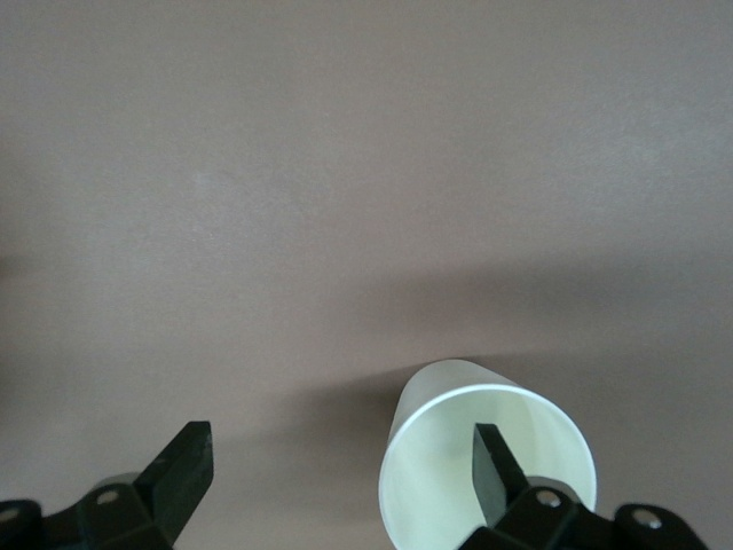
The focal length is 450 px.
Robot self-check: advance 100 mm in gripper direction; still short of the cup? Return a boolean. false
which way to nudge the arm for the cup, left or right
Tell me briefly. That's right.
